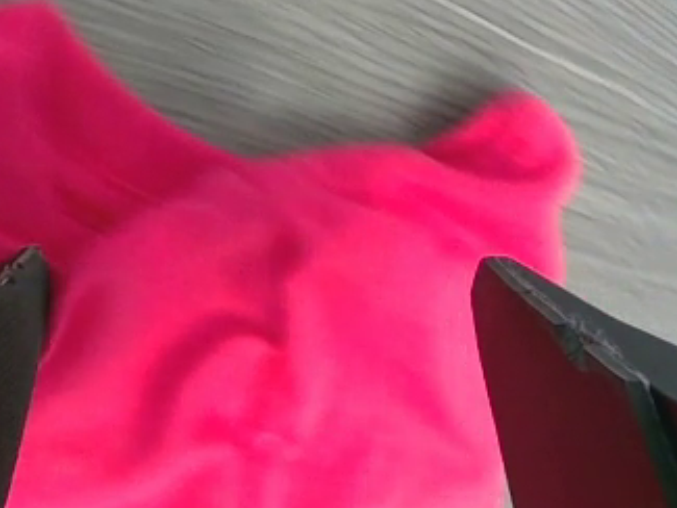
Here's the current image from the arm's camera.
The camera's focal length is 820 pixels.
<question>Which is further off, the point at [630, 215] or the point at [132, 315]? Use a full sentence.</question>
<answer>Of the two, the point at [630, 215] and the point at [132, 315], the farther is the point at [630, 215].</answer>
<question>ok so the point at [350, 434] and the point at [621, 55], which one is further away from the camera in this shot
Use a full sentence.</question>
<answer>Ranking the point at [350, 434] and the point at [621, 55] by depth, the farther comes out as the point at [621, 55].</answer>
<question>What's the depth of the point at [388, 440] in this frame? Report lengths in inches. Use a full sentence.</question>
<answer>From the viewpoint of this photo, the point at [388, 440] is 8.3 inches away.</answer>
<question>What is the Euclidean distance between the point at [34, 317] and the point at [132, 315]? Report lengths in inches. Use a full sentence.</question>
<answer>Measured in 3D, the distance from the point at [34, 317] to the point at [132, 315] is 1.3 inches.</answer>
